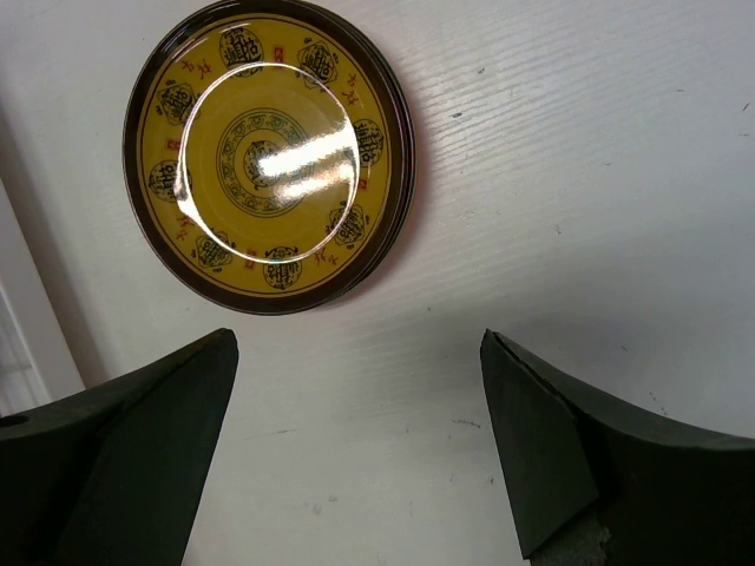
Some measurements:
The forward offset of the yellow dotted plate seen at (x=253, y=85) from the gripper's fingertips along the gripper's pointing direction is 5.7 inches.
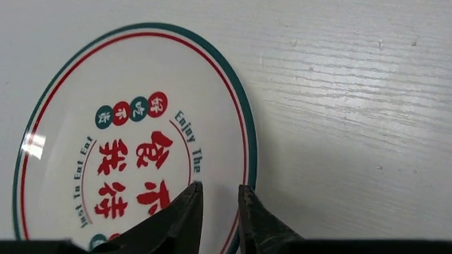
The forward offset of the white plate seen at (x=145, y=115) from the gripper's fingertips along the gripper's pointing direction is 3.4 inches.
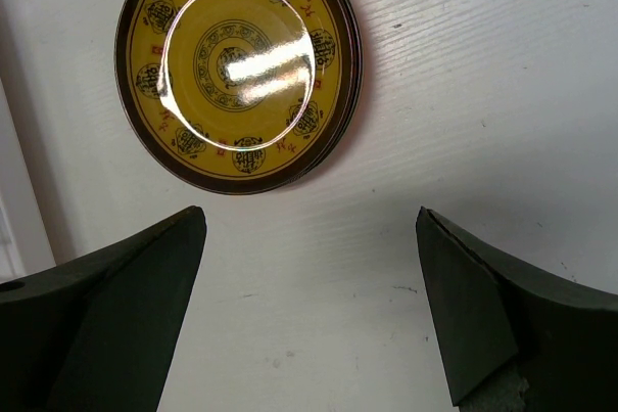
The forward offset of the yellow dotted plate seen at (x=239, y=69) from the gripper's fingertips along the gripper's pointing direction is 4.8 inches.
